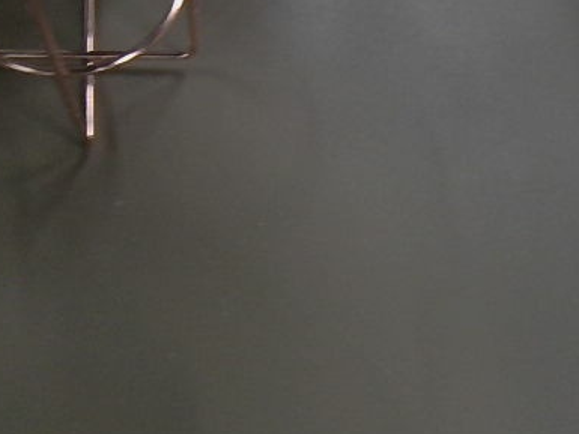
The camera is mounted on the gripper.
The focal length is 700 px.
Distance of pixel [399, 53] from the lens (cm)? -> 34.9
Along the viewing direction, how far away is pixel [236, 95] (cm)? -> 32.8
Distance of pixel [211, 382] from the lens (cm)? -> 27.9
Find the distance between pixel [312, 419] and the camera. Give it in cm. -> 27.8
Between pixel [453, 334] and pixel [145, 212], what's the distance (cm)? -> 14.2
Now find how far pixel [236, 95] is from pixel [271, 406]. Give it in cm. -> 14.2
